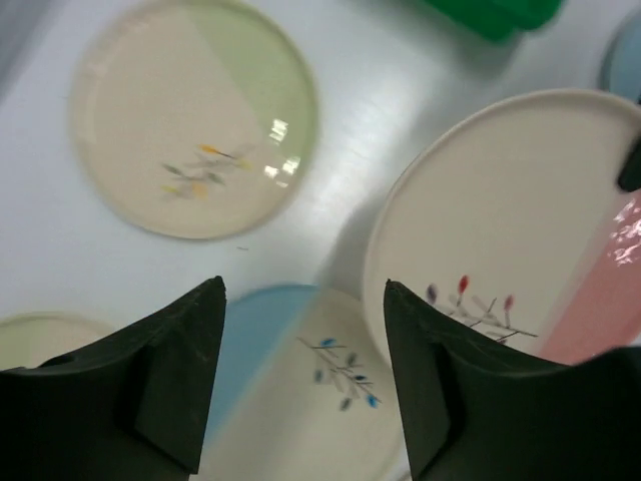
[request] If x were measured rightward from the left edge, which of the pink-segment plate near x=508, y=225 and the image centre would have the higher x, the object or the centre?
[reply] the object
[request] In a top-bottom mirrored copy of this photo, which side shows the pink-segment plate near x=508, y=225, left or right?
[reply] right
